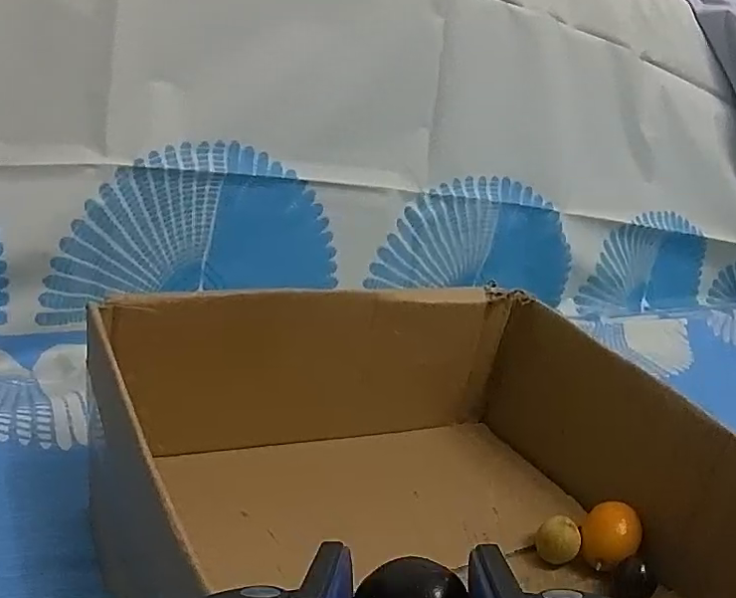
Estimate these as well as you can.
Operator: Can you tell how far the open brown cardboard box near (724, 504) is from the camera?
Robot: 351 mm.
Operator: So how far away from us is the point at (209, 235) in this picture?
Robot: 623 mm.
Operator: What's the depth to the point at (21, 361)?
Robot: 545 mm.
Operator: Check which of the point at (664, 61) and the point at (640, 399) is farther from the camera.
Robot: The point at (664, 61).
Operator: How far is the point at (283, 440) from me, looking through this camera?
Robot: 462 mm.
Operator: is the point at (595, 0) behind the point at (559, 486) depth-wise
Yes or no?
Robot: Yes.
